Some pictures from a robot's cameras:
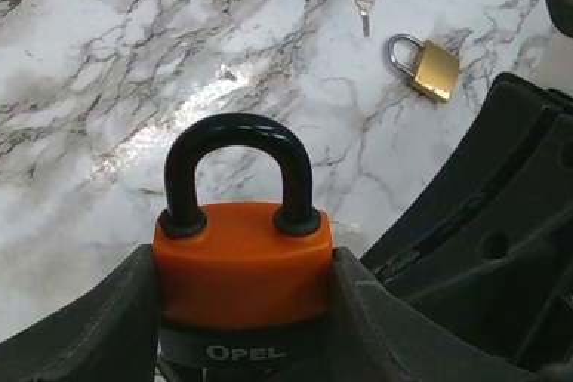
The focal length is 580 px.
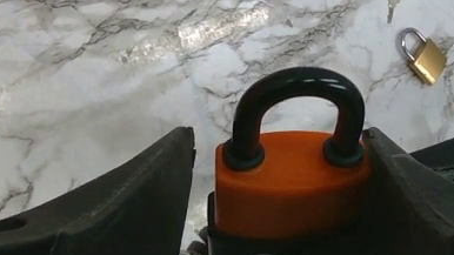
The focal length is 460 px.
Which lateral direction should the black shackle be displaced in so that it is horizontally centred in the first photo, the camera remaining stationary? right
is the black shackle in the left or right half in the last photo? right
